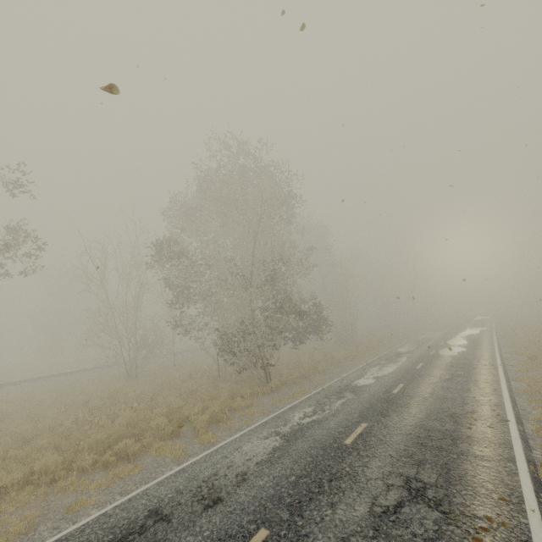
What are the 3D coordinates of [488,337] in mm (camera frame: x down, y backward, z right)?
(6052, -24672, 19776)

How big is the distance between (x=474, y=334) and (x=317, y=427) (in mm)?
27025

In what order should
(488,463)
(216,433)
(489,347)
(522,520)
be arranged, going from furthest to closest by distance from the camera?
(489,347)
(216,433)
(488,463)
(522,520)

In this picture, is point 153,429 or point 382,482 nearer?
point 382,482

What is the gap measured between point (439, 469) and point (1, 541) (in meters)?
9.11

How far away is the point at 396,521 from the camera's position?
457cm

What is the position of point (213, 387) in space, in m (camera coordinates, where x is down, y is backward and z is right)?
(7.20, -16.75, -3.53)

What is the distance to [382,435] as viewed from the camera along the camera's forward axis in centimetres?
763

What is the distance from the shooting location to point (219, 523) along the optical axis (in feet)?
16.1

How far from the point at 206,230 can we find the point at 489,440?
18.8 metres

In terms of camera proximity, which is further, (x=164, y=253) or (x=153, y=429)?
(x=164, y=253)

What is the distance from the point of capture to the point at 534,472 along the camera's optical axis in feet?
18.6

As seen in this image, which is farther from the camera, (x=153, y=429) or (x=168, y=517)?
(x=153, y=429)

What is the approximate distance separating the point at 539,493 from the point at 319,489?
4.06 meters

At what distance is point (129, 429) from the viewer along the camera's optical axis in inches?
405

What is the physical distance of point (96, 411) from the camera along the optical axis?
1310 cm

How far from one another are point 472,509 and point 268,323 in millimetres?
12550

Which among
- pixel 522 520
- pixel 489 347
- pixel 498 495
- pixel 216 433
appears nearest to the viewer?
pixel 522 520

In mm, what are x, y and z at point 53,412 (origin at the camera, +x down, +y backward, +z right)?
(7242, -13836, -11090)

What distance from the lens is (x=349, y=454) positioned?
268 inches

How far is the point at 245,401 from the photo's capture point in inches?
502
